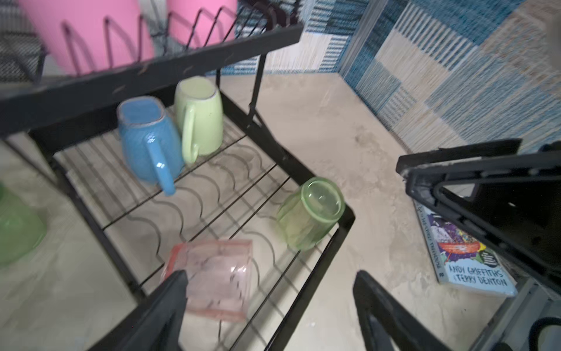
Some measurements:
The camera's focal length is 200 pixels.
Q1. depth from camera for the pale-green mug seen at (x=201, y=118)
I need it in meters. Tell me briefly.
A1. The camera is separated from the pale-green mug seen at (x=201, y=118) by 0.299 meters.

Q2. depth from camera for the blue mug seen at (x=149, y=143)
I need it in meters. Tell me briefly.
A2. The camera is separated from the blue mug seen at (x=149, y=143) by 0.240 meters.

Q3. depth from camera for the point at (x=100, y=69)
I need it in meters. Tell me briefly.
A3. The camera is separated from the point at (x=100, y=69) by 0.149 meters.

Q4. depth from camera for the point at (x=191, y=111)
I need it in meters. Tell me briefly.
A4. The camera is separated from the point at (x=191, y=111) by 0.283 meters.

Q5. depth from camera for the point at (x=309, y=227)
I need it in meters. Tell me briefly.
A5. The camera is separated from the point at (x=309, y=227) by 0.274 meters.

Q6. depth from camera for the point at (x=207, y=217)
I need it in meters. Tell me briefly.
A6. The camera is separated from the point at (x=207, y=217) by 0.313 meters.

